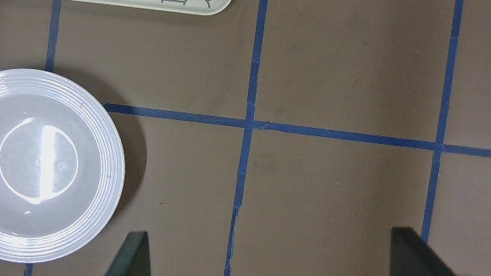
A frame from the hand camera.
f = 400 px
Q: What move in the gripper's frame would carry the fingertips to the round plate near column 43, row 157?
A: Left by 246mm / down by 51mm / forward by 311mm.
